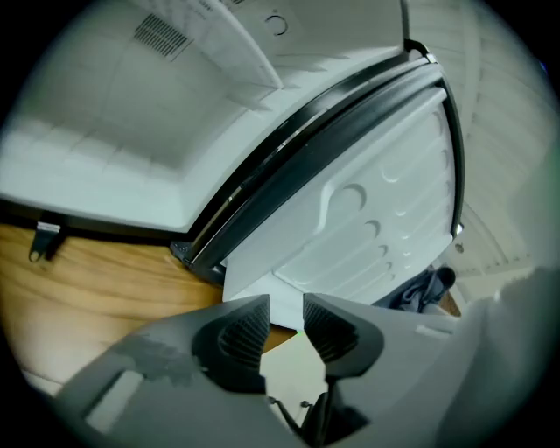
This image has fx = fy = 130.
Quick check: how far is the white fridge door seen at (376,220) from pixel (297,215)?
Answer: 0.118 m
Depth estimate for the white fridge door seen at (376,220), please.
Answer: 0.152 m
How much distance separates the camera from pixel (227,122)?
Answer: 0.136 m
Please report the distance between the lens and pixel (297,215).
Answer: 0.104 m
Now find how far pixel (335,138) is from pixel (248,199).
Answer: 0.093 m
